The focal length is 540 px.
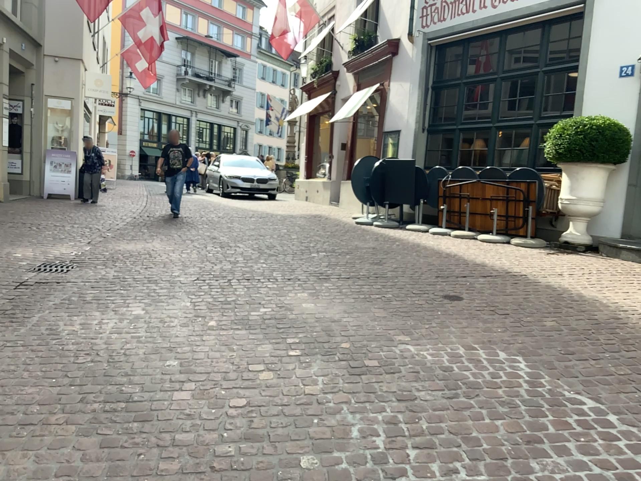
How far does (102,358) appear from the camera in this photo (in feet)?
10.5

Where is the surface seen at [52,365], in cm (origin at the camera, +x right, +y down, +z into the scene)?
(-151, 72, 307)

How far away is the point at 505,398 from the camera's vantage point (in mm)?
2760

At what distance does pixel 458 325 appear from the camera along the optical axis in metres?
3.88

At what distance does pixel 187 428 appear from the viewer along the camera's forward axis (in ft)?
8.06

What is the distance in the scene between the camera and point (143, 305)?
13.9 feet

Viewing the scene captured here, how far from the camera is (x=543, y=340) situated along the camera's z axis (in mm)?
3580

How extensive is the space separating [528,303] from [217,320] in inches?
100

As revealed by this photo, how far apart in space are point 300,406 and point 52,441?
112 centimetres

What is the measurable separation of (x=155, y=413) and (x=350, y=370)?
3.58 feet

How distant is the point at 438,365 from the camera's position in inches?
124

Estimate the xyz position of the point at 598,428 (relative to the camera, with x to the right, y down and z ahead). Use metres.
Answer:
(1.31, 0.87, 2.48)

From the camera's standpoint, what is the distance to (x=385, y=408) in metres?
2.65

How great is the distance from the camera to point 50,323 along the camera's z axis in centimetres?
377

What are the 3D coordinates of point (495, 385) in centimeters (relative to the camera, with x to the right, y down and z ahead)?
(97, 78, 290)

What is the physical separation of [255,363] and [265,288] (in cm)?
167

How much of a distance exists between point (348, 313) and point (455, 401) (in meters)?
1.51
